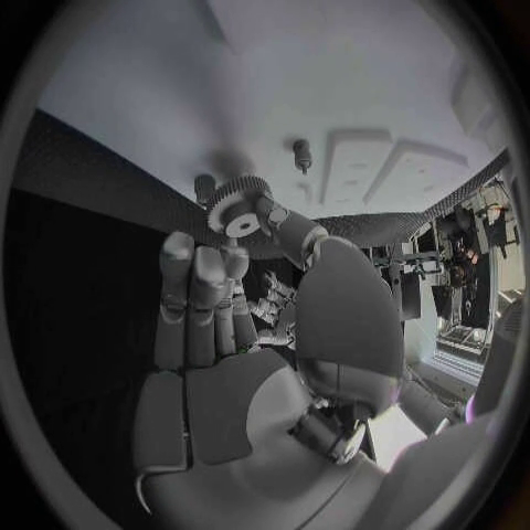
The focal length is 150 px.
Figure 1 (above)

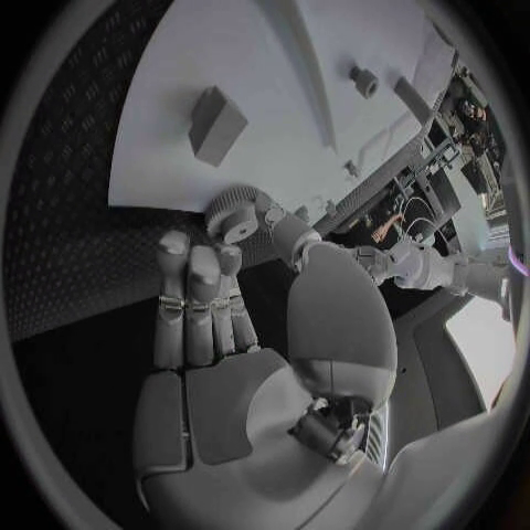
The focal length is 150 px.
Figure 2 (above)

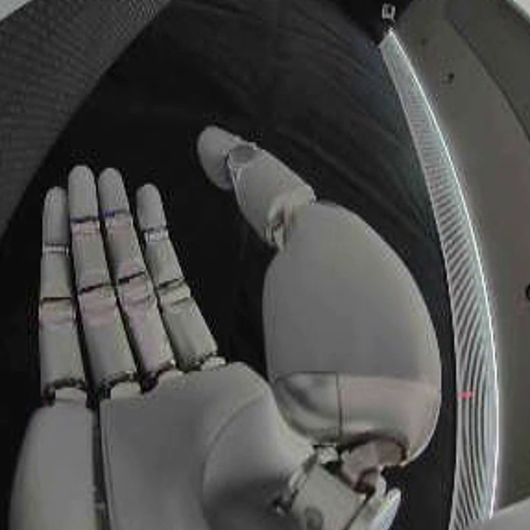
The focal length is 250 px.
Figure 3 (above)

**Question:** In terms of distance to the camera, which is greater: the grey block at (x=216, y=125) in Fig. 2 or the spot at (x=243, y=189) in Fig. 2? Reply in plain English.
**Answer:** The spot at (x=243, y=189) in Fig. 2 is further.

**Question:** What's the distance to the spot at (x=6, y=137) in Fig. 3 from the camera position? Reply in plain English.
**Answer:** 12.5 cm.

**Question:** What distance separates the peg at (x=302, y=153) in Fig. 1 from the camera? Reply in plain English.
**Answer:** Estimated at 9.8 cm.

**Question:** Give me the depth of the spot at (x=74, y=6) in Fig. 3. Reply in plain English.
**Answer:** 13.7 cm.

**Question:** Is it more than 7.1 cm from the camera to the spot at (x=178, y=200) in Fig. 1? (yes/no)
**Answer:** yes

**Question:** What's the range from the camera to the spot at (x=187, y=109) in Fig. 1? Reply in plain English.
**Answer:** The depth is 6.7 cm.

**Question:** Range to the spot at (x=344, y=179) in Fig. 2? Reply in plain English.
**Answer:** 21.9 cm.

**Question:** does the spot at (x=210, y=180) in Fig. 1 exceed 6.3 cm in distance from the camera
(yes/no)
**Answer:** yes

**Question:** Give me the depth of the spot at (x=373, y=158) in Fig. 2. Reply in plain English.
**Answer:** Roughly 18.4 cm from the viewpoint.

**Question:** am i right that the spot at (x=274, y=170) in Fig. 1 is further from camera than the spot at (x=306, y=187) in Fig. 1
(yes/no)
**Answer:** no

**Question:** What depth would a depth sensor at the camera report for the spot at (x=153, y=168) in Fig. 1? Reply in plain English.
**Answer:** The depth is 10.6 cm.

